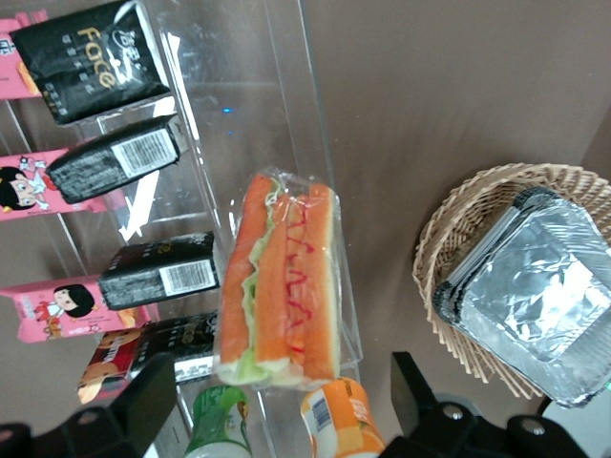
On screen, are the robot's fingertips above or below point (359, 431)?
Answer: Above.
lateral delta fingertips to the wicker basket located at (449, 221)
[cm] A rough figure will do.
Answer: Right by 14cm.
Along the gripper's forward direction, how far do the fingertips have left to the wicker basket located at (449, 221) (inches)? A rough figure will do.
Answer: 8in.
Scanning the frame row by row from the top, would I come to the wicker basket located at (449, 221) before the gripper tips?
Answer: Yes.
